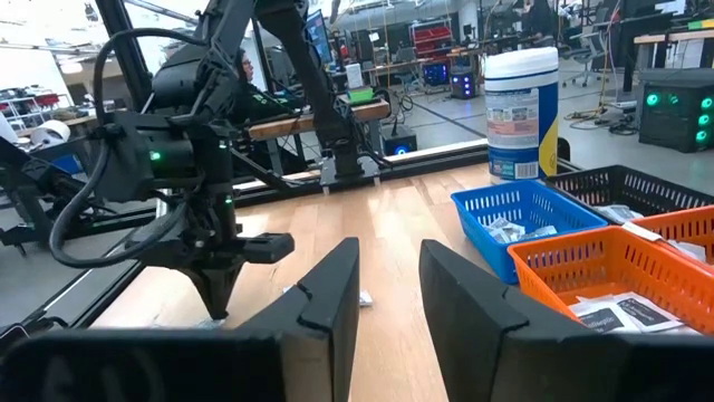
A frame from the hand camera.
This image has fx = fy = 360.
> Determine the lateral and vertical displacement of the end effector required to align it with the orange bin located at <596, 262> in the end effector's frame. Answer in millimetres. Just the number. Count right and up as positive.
231, -129
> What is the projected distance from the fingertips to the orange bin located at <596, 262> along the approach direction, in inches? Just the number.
8.8
